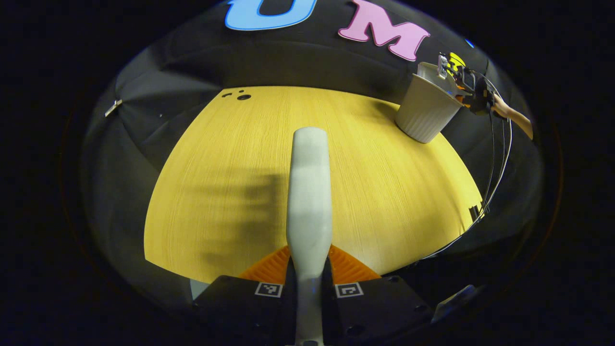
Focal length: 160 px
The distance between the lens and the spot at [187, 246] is 0.18 m.
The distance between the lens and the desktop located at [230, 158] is 0.30 m.
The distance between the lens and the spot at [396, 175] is 0.34 m.
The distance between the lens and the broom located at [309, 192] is 0.12 m.
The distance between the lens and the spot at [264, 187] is 0.28 m.
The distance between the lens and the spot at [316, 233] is 0.10 m.
